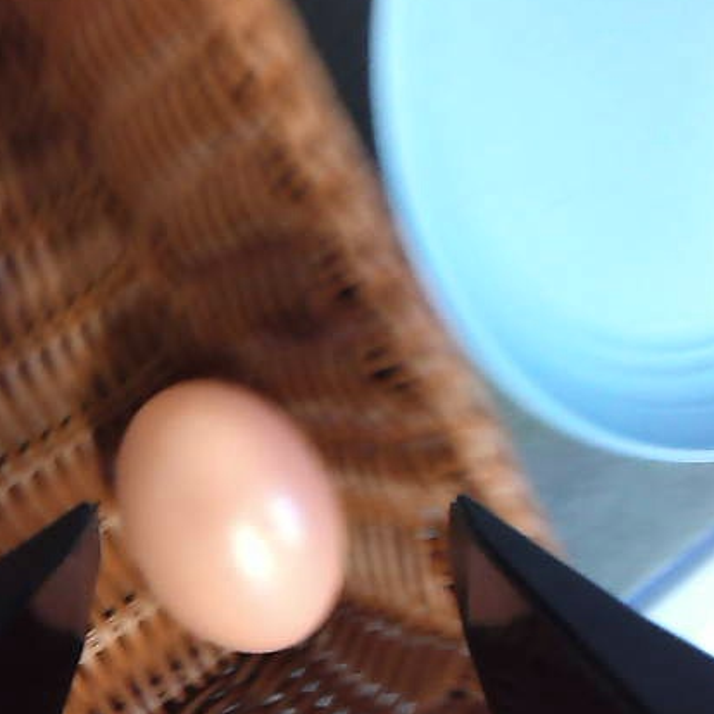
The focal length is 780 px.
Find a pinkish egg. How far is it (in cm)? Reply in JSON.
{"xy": [226, 497], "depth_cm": 15.4}
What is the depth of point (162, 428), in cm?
16.0
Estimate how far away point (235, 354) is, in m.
0.181
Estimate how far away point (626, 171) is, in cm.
24.4
